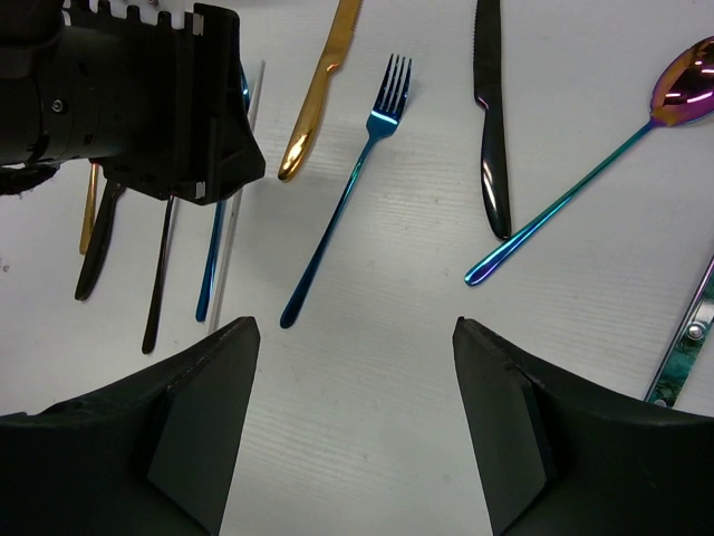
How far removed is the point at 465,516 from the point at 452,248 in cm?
16.8

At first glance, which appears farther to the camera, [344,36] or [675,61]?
[344,36]

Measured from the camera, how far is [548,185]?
28.5 cm

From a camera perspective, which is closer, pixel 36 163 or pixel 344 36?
pixel 36 163

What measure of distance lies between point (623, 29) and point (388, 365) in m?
0.27

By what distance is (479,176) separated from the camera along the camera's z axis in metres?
0.30

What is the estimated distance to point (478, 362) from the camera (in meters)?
0.12

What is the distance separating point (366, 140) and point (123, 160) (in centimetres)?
16.8

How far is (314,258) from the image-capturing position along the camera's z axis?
322 mm

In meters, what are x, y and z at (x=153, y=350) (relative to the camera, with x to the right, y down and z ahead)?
(-0.161, 0.068, 0.353)

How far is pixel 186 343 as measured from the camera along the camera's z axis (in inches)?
13.60

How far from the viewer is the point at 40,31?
14.7cm

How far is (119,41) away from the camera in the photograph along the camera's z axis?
0.19 metres

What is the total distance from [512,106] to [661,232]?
0.12 m

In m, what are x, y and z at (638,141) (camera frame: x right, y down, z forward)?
(0.180, -0.079, 0.273)

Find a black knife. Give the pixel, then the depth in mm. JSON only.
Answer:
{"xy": [491, 123], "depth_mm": 299}

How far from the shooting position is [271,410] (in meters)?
0.32

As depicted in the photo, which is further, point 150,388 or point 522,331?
point 522,331
